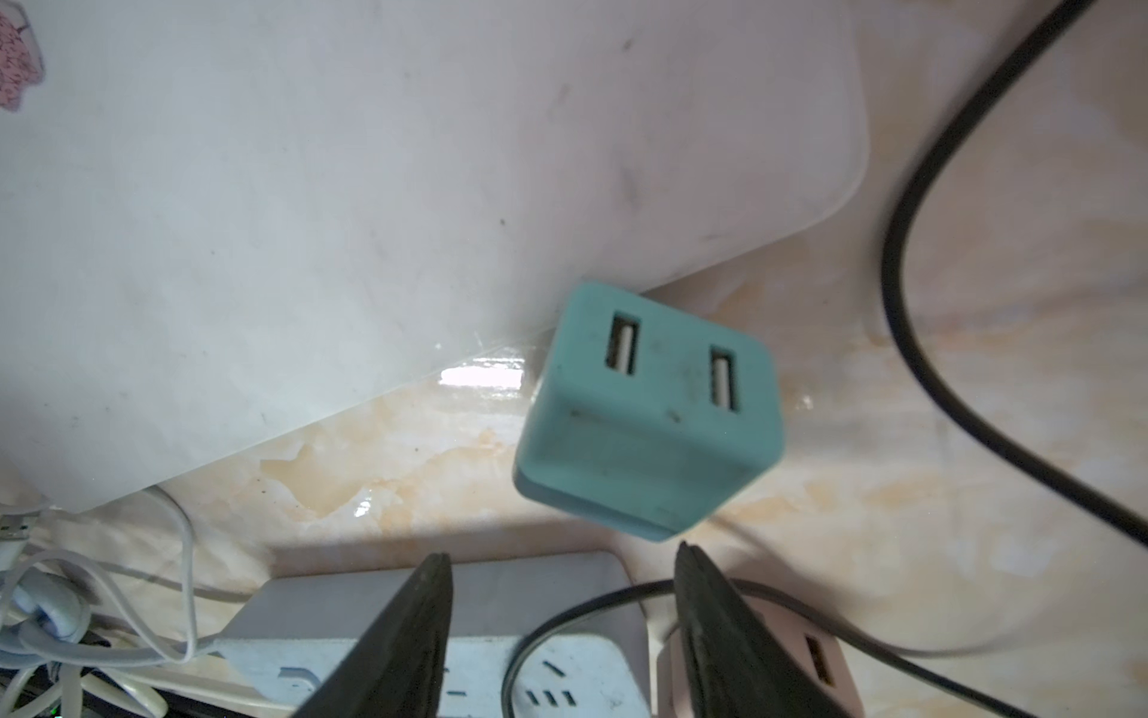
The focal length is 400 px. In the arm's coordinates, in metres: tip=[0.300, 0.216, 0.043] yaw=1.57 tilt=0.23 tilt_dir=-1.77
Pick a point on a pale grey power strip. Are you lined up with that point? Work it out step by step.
Pale grey power strip: pixel (305, 619)
Going straight down, the gripper lands at: (581, 514)
Error right in the image ≈ -0.105 m
Error up in the image ≈ -0.066 m
Image right, in the arm's axes = (cos(yaw), sin(yaw)) = (cos(1.57), sin(1.57)) = (0.001, 1.000)
Image up, in the arm's axes = (-sin(yaw), cos(yaw)) = (-1.000, 0.001)
Move = error right × image right + error up × image up = -0.105 × (0.001, 1.000) + (-0.066) × (-1.000, 0.001) = (0.066, -0.105) m
New position = tip + move = (0.300, 0.216) + (0.066, -0.105) = (0.366, 0.111) m
Distance to move = √(0.066² + (-0.105)²) = 0.124 m
Lined up (within 0.02 m)? 0.124 ≥ 0.02, so no
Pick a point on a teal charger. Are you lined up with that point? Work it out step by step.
Teal charger: pixel (652, 432)
Going straight down, the gripper lands at: (581, 514)
Error right in the image ≈ 0.016 m
Error up in the image ≈ 0.047 m
Image right, in the arm's axes = (cos(yaw), sin(yaw)) = (cos(1.57), sin(1.57)) = (0.001, 1.000)
Image up, in the arm's axes = (-sin(yaw), cos(yaw)) = (-1.000, 0.001)
Move = error right × image right + error up × image up = 0.016 × (0.001, 1.000) + 0.047 × (-1.000, 0.001) = (-0.047, 0.016) m
New position = tip + move = (0.300, 0.216) + (-0.047, 0.016) = (0.253, 0.232) m
Distance to move = √((-0.047)² + 0.016²) = 0.050 m
Lined up (within 0.02 m)? 0.050 ≥ 0.02, so no
